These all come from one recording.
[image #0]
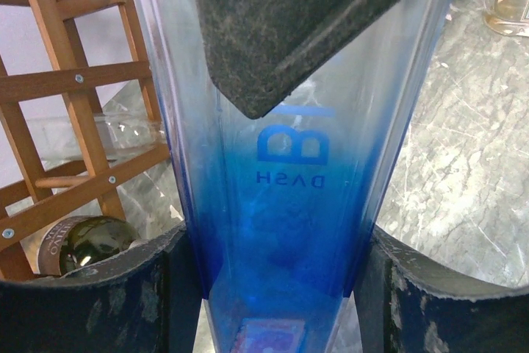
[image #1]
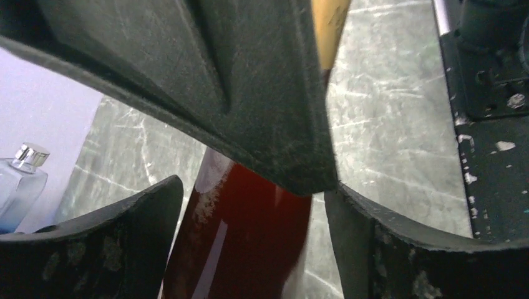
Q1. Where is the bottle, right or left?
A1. left

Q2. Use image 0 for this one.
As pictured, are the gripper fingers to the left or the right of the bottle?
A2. left

